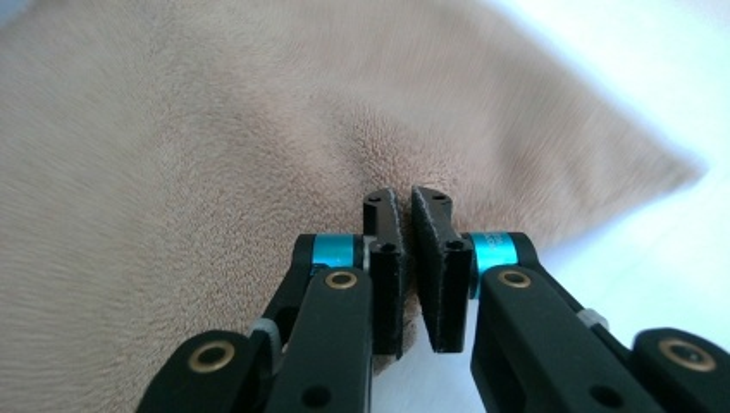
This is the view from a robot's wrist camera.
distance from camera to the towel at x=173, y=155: 171 mm
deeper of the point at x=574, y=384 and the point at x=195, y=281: The point at x=195, y=281
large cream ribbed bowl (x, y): Not visible
